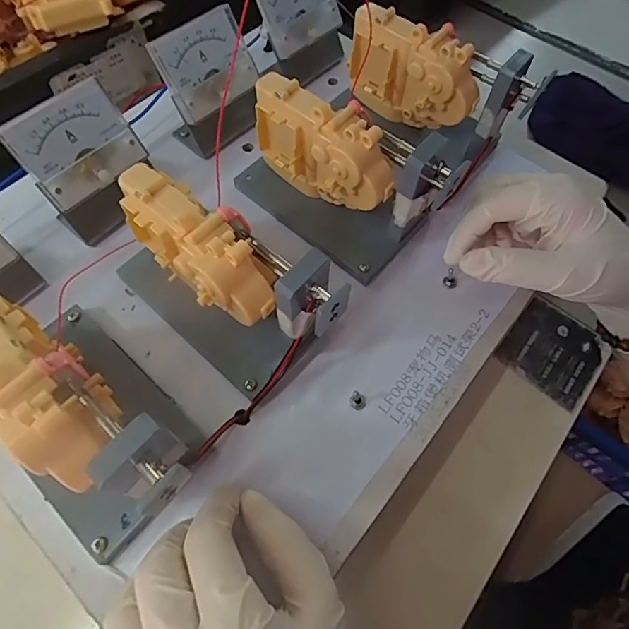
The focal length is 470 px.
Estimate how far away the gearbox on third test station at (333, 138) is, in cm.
29.7
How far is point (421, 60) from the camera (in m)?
0.314
